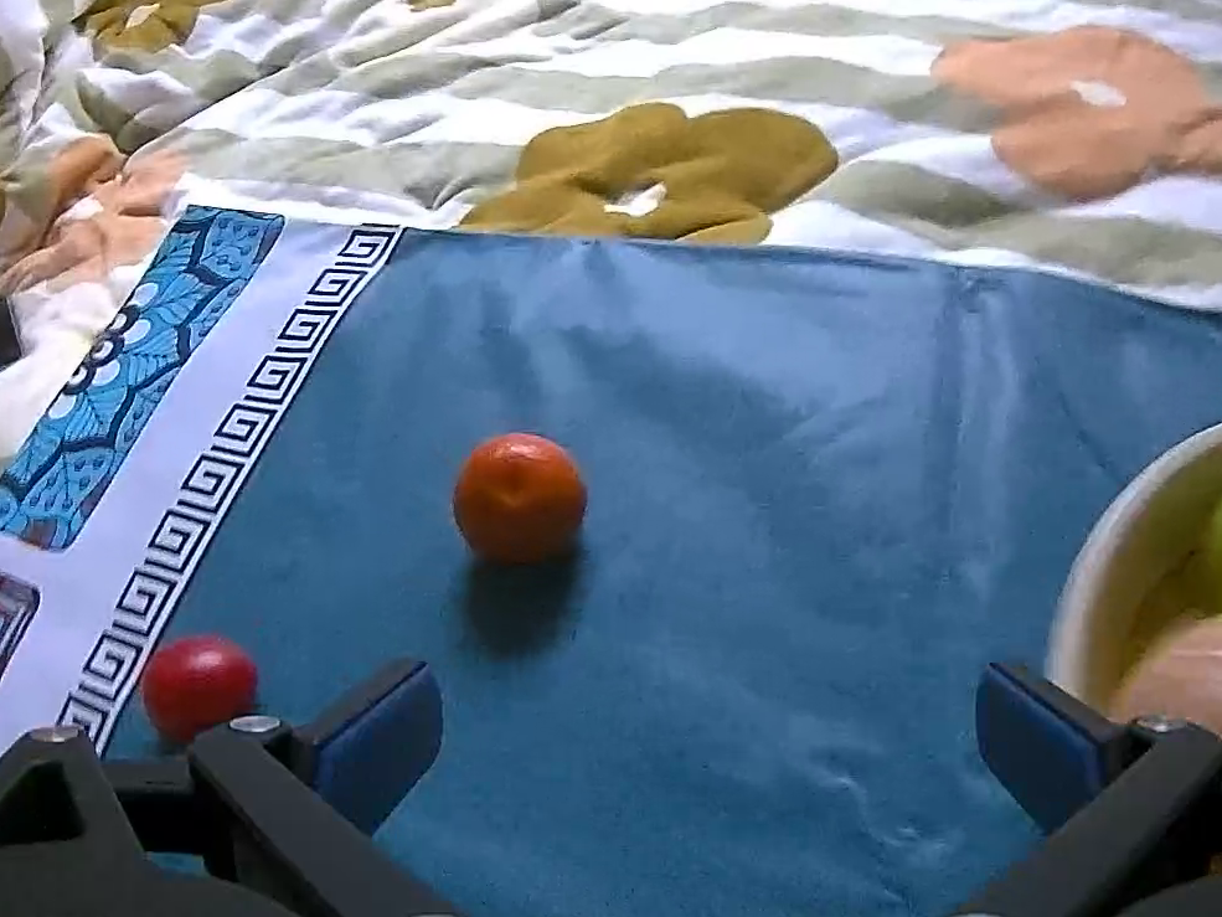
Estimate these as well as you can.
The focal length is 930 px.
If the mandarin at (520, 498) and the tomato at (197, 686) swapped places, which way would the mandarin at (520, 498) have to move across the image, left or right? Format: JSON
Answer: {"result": "left"}
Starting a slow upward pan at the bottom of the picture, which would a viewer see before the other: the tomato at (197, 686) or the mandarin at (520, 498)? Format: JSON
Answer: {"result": "the tomato"}
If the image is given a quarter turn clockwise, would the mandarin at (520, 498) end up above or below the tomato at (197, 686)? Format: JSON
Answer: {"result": "below"}
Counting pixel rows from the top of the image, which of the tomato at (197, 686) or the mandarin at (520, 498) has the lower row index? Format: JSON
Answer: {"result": "the mandarin"}
